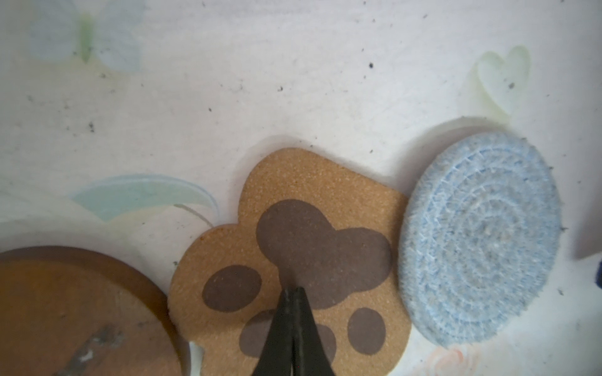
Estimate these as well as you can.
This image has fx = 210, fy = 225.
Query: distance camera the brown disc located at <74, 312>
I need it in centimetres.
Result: Around 7.9 cm
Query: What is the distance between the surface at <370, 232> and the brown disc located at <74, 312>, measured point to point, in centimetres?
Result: Around 12.3 cm
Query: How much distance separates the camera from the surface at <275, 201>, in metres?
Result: Around 0.093 m
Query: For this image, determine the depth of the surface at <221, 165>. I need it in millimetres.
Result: Around 94 mm
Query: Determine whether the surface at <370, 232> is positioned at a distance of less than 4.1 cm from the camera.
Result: Nope
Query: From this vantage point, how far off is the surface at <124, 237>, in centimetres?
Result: Around 9.0 cm
